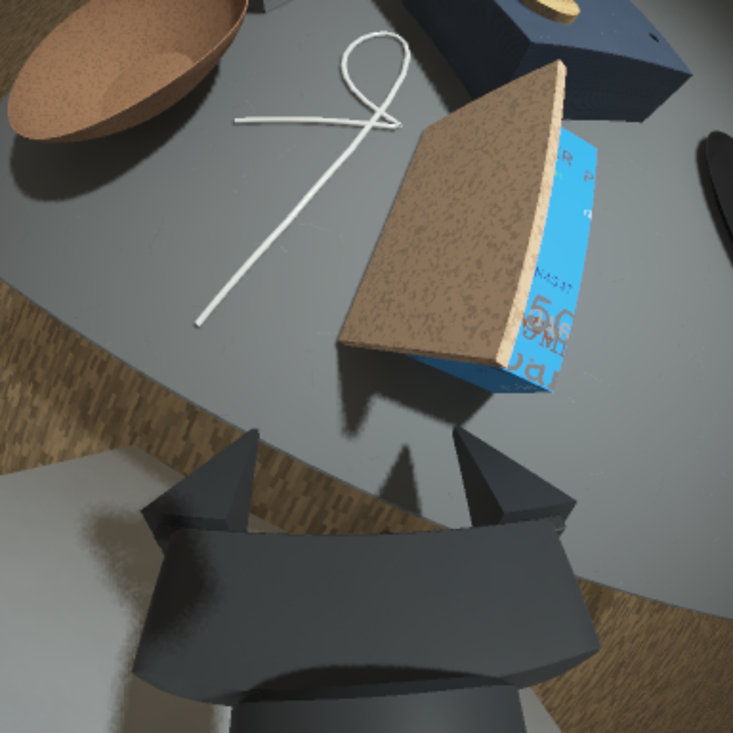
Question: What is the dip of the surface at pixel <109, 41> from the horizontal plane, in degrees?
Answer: 44 degrees

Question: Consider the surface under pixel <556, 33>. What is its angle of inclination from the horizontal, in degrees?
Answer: 1 degree

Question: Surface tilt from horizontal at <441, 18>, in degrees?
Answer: 90 degrees

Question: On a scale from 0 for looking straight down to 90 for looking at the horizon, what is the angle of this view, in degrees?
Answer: 6 degrees

